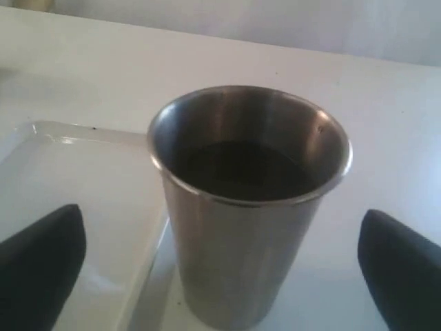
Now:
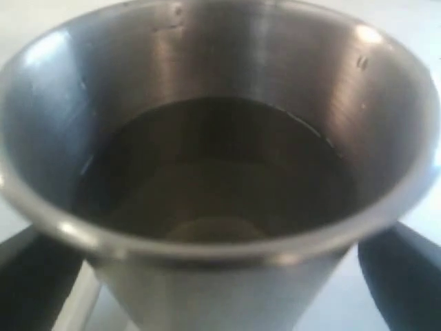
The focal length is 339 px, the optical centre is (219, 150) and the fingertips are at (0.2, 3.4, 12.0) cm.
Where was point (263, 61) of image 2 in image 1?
[270, 123]
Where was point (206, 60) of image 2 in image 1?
[240, 121]
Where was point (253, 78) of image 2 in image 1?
[264, 132]
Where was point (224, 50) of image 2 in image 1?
[251, 117]
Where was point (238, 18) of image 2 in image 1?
[258, 101]
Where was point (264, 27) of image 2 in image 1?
[272, 106]
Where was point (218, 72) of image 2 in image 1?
[246, 128]
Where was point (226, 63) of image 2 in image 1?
[251, 124]
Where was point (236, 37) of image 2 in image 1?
[257, 110]
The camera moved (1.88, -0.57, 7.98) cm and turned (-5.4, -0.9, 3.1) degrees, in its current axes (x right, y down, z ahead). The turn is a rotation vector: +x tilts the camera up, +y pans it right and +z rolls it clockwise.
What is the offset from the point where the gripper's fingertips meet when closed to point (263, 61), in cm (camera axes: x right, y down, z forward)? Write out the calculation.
Match in image 1: (270, 123)
Lens distortion: small
Without the rotation = (270, 123) rotated by (5.4, 0.9, -3.1) degrees = (274, 87)
Parallax in y = 87 - 61 = 26 px
Pixels from centre = 87 - 150 = -63 px
Depth = (focal length * move down - pixels from centre * move ahead) / parallax = (339 * (-0.57) - (-63) * 7.98) / 26 = (-193.23 - (-502.74)) / 26 = 309.51 / 26 = 11.9 cm
Right of the camera = (x - centre x) * depth / focal length = (263 - 219) * 11.9 / 339 = 1.5 cm
Down from the camera = (y - centre y) * depth / focal length = (61 - 150) * 11.9 / 339 = -3.1 cm
Offset = (right, down, depth) - fingertips = (1.5, -3.1, 11.9) - (0.2, 3.4, 12.0) = (1.3, -6.5, -0.1) cm
Would closing now pinch that exact spot? no
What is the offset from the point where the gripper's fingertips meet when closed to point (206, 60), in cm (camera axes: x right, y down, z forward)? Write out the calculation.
Match in image 1: (240, 121)
Lens distortion: small
Without the rotation = (240, 121) rotated by (5.4, 0.9, -3.1) degrees = (243, 87)
Parallax in x = 243 - 206 = 37 px
Pixels from centre = 243 - 219 = 24 px
Depth = (focal length * move right - pixels from centre * move ahead) / parallax = (339 * 1.88 - 24 * 7.98) / 37 = (637.32 - 191.52) / 37 = 445.8 / 37 = 12.0 cm
Right of the camera = (x - centre x) * depth / focal length = (206 - 219) * 12.0 / 339 = -0.5 cm
Down from the camera = (y - centre y) * depth / focal length = (60 - 150) * 12.0 / 339 = -3.2 cm
Offset = (right, down, depth) - fingertips = (-0.5, -3.2, 12.0) - (0.2, 3.4, 12.0) = (-0.7, -6.6, 0.0) cm
Would closing now pinch that exact spot? no
